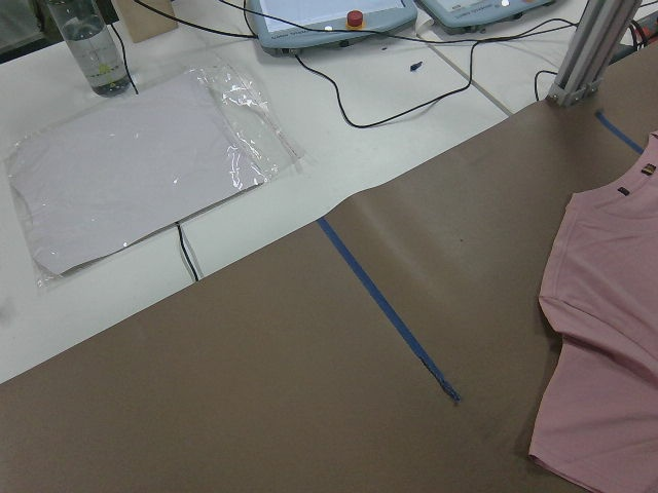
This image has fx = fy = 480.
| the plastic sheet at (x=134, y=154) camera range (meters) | 0.757 |
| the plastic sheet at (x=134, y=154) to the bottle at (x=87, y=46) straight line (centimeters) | 19.3 |
